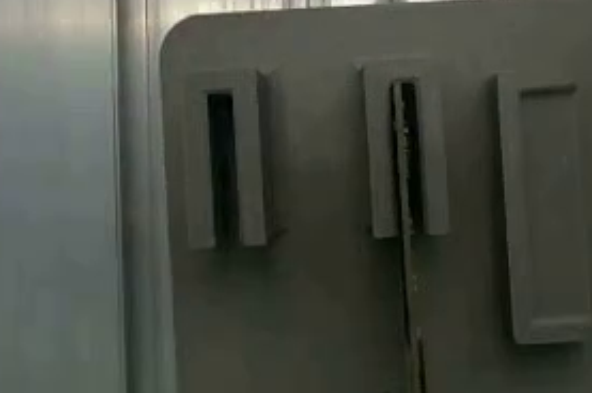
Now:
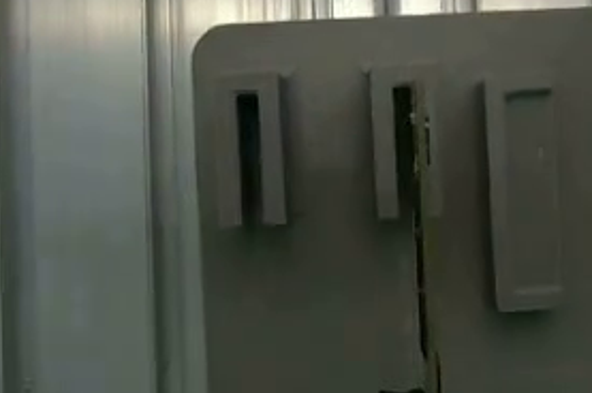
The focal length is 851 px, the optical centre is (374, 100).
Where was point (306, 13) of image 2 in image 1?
[299, 1]
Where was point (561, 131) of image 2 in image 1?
[590, 135]
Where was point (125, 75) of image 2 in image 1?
[92, 73]
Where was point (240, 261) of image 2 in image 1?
[222, 285]
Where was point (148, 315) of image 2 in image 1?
[118, 345]
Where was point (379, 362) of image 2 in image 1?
out of view
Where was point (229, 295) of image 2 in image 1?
[210, 324]
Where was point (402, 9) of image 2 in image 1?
out of view
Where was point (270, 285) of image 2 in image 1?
[257, 312]
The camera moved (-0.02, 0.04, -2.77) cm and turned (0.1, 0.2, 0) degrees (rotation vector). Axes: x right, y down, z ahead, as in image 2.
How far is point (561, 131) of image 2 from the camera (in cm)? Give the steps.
Same point in image 1: (590, 135)
Lens distortion: small
Corrected for the turn = (590, 135) rotated by (-0.1, -0.2, 0) degrees = (587, 136)
Parallax in x = 587 - 561 = 26 px
Pixels from centre = 587 - 374 = 213 px
Depth = (focal length · move right - pixels from centre · move ahead) / parallax = (851 · (-0.02) - 213 · (-2.77)) / 26 = (-17.02 - (-590.01)) / 26 = 572.99 / 26 = 22.0 cm
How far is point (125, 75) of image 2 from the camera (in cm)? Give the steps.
Same point in image 1: (92, 73)
Lens distortion: small
Corrected for the turn = (92, 73) rotated by (-0.1, -0.2, 0) degrees = (89, 74)
Parallax in x = 89 - 125 = -36 px
Pixels from centre = 89 - 374 = -285 px
Depth = (focal length · move right - pixels from centre · move ahead) / parallax = (851 · (-0.02) - (-285) · (-2.77)) / (-36) = (-17.02 - 789.45) / (-36) = -806.47 / (-36) = 22.4 cm
